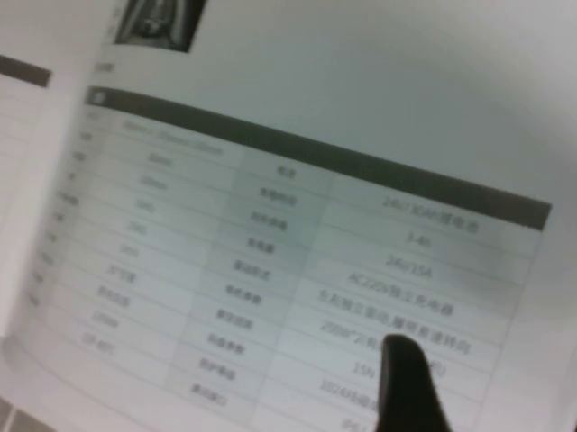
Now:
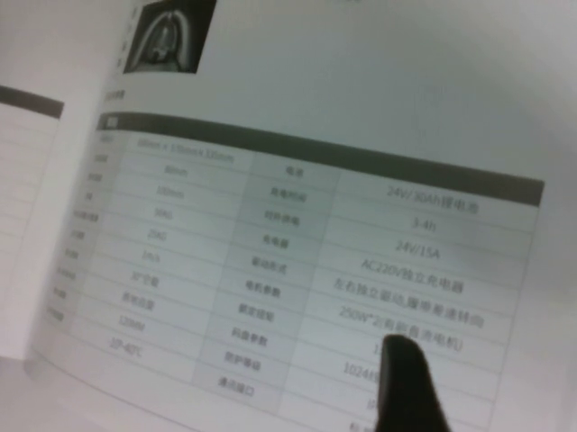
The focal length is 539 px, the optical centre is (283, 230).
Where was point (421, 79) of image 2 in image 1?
out of view
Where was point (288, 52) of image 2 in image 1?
out of view
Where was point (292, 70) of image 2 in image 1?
out of view
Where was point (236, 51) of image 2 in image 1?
out of view
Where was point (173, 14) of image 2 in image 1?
out of view
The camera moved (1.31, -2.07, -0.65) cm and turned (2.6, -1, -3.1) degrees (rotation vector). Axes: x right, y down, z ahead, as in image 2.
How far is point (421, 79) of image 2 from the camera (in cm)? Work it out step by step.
Same point in image 1: out of view, so can't triangulate
Depth by eye ≈ 18.0 cm
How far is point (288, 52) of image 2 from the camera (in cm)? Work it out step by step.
Same point in image 1: out of view, so can't triangulate
Depth by eye ≈ 19.9 cm
